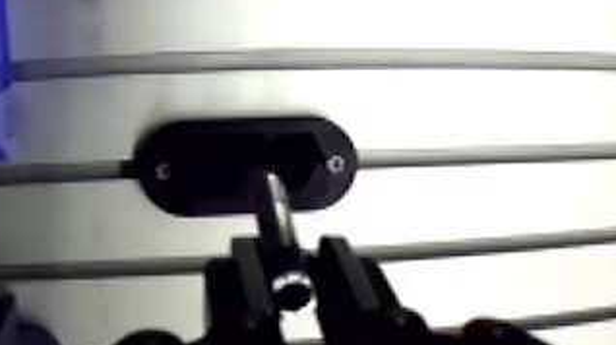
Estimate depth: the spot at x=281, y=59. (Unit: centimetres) 35.9 centimetres
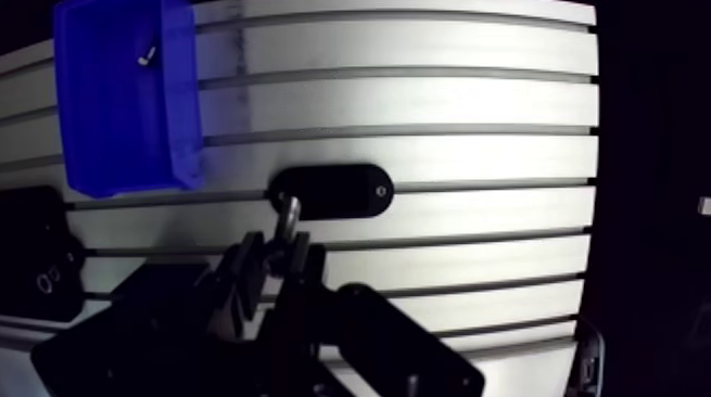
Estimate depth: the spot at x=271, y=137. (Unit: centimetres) 35.2 centimetres
